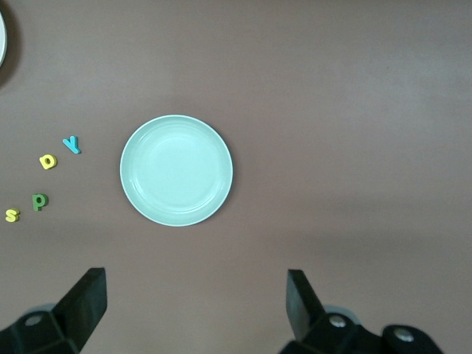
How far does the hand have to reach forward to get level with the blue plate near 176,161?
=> Estimated 40.4 cm.
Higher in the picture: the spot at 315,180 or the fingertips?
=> In the picture, the spot at 315,180 appears higher than the fingertips.
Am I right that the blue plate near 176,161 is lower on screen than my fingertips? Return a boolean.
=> False.
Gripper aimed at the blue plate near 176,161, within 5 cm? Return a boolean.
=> false
